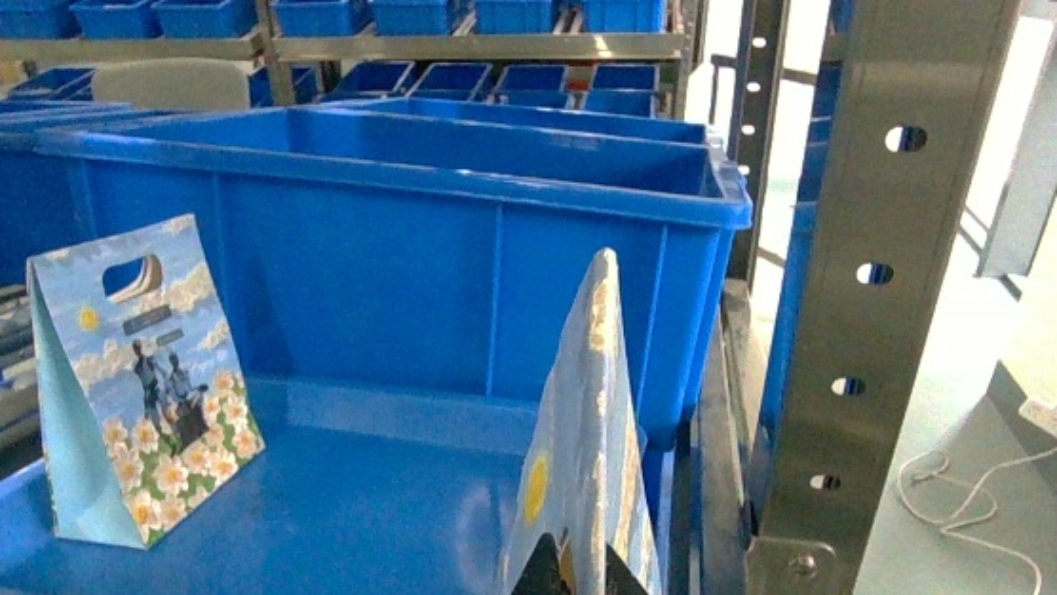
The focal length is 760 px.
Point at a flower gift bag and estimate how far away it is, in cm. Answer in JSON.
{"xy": [147, 422], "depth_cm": 39.8}
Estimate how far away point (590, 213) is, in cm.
45.0
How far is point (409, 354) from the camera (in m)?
0.513
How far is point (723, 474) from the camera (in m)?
0.435
